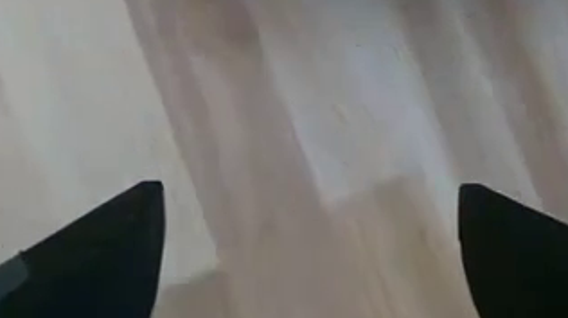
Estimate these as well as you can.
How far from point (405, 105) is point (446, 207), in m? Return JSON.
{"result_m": 0.043}

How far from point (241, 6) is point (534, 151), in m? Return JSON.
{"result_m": 0.133}

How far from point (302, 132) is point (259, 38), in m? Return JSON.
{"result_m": 0.039}

